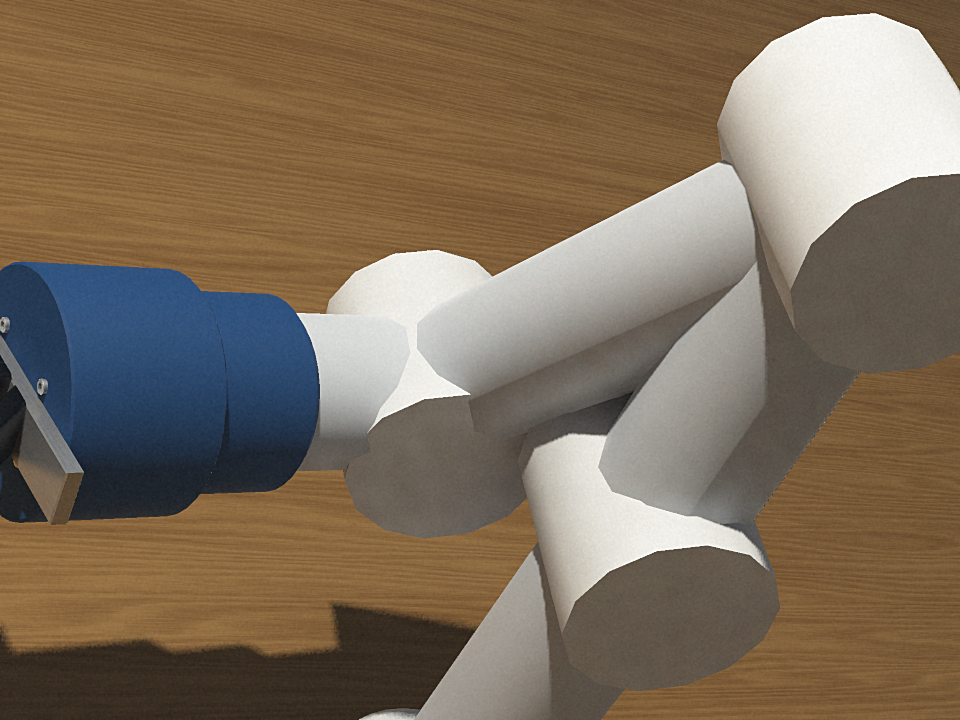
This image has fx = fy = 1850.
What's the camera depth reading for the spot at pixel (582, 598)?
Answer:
Around 58.7 cm
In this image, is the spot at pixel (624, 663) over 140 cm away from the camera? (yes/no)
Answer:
No
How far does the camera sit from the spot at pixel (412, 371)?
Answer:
Around 64.5 cm
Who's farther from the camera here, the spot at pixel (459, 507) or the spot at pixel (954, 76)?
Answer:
The spot at pixel (954, 76)
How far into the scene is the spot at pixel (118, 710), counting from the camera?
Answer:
Around 72.8 cm
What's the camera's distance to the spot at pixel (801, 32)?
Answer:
Around 54.7 cm
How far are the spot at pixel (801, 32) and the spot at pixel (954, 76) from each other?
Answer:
Around 118.3 cm
